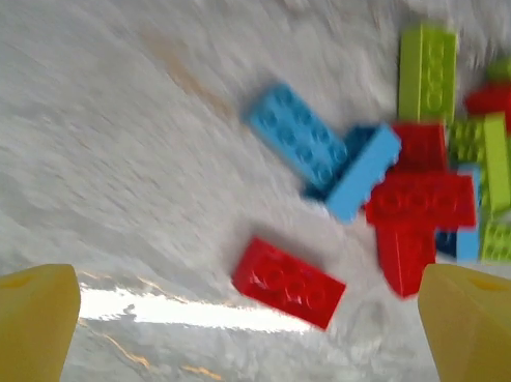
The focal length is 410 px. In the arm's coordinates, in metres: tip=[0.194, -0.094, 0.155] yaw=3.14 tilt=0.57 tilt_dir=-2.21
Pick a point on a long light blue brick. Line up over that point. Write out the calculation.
Long light blue brick: at (299, 134)
Where the gripper would land: (156, 195)
Gap right in the image ≈ 0.081 m
Gap up in the image ≈ 0.035 m
Image right, in the arm's axes = (cos(yaw), sin(yaw)) = (cos(3.14), sin(3.14)) = (-1.000, 0.002)
Image up, in the arm's axes = (-sin(yaw), cos(yaw)) = (-0.002, -1.000)
Move = gap right · image right + gap up · image up = 0.081 · (-1.000, 0.002) + 0.035 · (-0.002, -1.000) = (-0.081, -0.035) m
Goal = tip + move = (0.194, -0.094) + (-0.081, -0.035) = (0.113, -0.129) m
Length of the move = √((-0.081)² + (-0.035)²) = 0.088 m
Lined up before the move (within 0.02 m)? 0.088 ≥ 0.02, so no
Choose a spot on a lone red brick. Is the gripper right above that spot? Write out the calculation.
Lone red brick: at (289, 282)
Where the gripper would land: (156, 195)
Gap right in the image ≈ 0.075 m
Gap up in the image ≈ -0.053 m
Image right, in the arm's axes = (cos(yaw), sin(yaw)) = (cos(3.14), sin(3.14)) = (-1.000, 0.002)
Image up, in the arm's axes = (-sin(yaw), cos(yaw)) = (-0.002, -1.000)
Move = gap right · image right + gap up · image up = 0.075 · (-1.000, 0.002) + (-0.053) · (-0.002, -1.000) = (-0.075, 0.053) m
Goal = tip + move = (0.194, -0.094) + (-0.075, 0.053) = (0.119, -0.041) m
Length of the move = √((-0.075)² + 0.053²) = 0.092 m
Lined up (within 0.02 m)? 0.092 ≥ 0.02, so no
